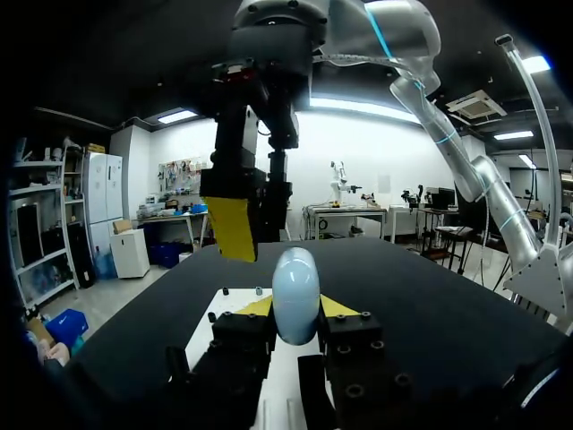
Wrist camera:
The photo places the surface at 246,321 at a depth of 0.2 ft.
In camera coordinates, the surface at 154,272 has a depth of 6.6 ft.
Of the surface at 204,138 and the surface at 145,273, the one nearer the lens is the surface at 145,273.
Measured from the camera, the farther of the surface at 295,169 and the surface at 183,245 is the surface at 295,169.
